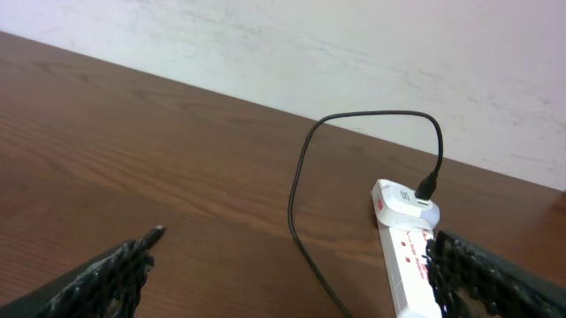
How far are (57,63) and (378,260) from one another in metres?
0.673

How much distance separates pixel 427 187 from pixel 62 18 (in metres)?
0.753

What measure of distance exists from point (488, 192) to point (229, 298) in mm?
507

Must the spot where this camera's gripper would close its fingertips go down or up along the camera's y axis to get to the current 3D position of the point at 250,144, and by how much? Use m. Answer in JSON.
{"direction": "up", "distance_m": 0.056}

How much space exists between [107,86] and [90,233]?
36.2cm

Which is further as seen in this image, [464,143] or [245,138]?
[464,143]

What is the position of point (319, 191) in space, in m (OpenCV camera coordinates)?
(0.056, 0.048, 0.408)

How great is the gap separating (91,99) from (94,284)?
503 millimetres

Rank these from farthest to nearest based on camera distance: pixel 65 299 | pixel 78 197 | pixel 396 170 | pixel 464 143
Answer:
pixel 464 143 → pixel 396 170 → pixel 78 197 → pixel 65 299

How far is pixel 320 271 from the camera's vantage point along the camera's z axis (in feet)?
0.960

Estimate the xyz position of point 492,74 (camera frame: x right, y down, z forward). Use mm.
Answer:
(389, -153, 522)

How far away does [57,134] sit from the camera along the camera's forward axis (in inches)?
14.95

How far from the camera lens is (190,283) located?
0.823ft

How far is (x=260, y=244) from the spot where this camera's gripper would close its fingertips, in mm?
218

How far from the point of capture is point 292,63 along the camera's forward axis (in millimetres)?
565

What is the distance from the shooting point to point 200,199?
341mm

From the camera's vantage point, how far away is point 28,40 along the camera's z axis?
62.8 centimetres

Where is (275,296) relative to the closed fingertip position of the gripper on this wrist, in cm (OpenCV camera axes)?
(-0.4, 9.1, 16.4)

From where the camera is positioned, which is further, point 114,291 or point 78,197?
point 78,197

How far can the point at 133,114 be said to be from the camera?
18.41 inches

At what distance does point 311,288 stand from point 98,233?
0.210 m

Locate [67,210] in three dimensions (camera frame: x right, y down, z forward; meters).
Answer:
(-0.213, 0.053, 0.284)

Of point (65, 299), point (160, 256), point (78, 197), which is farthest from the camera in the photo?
point (78, 197)

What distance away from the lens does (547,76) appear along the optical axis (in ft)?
1.676

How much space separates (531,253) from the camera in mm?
397

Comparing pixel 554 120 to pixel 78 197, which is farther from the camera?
pixel 554 120

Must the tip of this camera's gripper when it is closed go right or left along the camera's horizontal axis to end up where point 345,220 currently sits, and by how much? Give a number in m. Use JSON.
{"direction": "right", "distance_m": 0.083}
